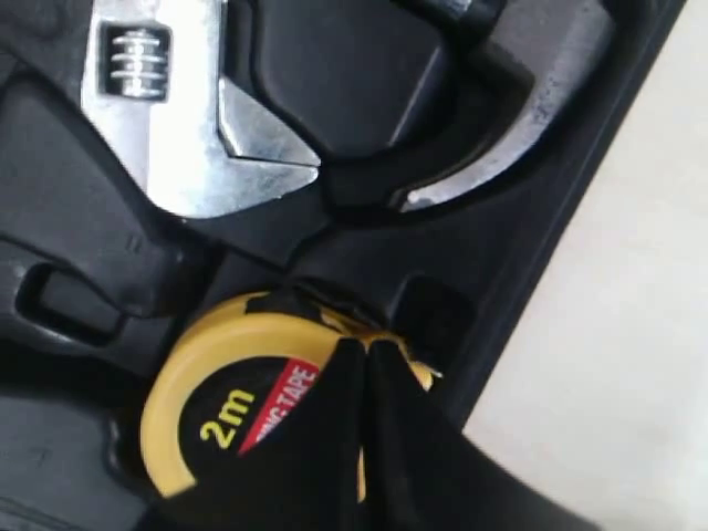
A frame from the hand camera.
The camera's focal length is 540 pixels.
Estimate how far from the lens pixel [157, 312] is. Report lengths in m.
0.127 meters
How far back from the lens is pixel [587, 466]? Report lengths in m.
0.170 meters
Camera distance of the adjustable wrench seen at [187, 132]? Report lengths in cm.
11.9 centimeters
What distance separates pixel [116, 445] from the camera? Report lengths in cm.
12.4 centimeters
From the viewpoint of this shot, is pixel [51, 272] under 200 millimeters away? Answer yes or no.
Yes
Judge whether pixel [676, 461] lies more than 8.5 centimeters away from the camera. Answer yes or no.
Yes
